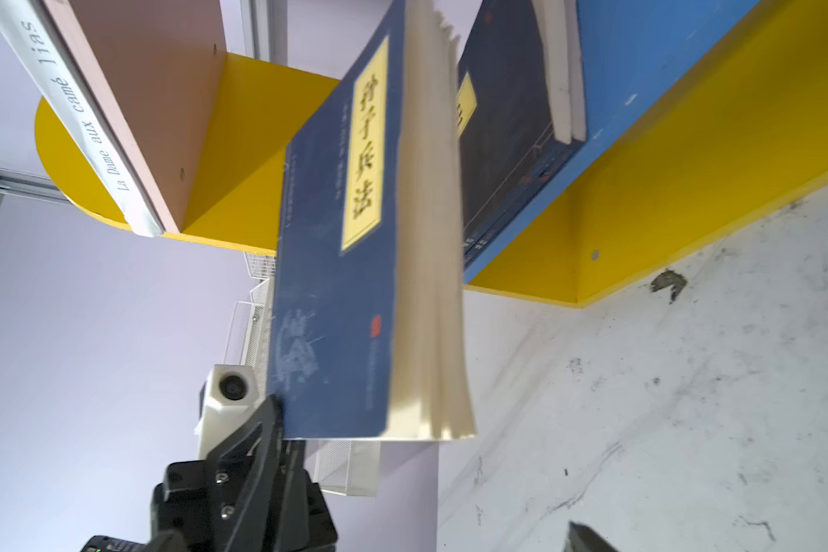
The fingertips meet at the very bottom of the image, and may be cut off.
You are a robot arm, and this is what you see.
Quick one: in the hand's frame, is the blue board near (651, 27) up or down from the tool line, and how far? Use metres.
Move the gripper 0.118 m up.
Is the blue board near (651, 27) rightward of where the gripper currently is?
Yep
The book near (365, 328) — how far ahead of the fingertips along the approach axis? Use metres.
That'd be 0.071 m.
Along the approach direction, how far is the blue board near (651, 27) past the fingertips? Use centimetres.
The blue board near (651, 27) is 14.9 cm ahead.
